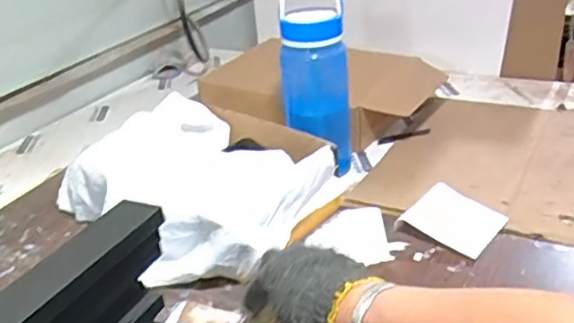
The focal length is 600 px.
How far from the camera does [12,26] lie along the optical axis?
4.159 ft

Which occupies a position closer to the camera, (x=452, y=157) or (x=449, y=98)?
(x=452, y=157)

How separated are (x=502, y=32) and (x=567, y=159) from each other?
1.719 feet

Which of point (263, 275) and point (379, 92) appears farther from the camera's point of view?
point (379, 92)

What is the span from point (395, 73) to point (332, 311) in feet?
2.880

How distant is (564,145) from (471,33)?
0.500 m

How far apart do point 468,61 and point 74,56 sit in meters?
0.940

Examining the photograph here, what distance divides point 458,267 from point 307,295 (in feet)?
1.016

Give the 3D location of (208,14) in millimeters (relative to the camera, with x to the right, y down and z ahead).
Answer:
(-224, -417, 1716)

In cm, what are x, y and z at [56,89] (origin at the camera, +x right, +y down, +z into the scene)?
(-49.2, -15.3, 128.9)

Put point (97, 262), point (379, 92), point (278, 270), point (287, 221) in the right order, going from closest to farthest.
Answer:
1. point (97, 262)
2. point (278, 270)
3. point (287, 221)
4. point (379, 92)

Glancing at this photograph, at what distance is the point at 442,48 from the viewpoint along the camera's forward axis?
1.497 meters

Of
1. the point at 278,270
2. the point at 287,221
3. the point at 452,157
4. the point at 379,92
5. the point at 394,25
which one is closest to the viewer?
the point at 278,270

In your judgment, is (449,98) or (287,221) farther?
(449,98)

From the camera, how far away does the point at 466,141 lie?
1.045 m

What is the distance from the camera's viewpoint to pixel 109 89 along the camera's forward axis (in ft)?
4.627

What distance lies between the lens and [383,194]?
0.932 m

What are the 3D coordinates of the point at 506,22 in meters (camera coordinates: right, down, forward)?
(0.496, -0.313, 1.364)

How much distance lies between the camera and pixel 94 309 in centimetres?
47.0

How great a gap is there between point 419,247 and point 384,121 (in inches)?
13.48

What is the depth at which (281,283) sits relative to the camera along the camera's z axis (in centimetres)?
50.6

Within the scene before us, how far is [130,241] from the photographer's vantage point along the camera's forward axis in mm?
484

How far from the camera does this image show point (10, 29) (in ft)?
4.156
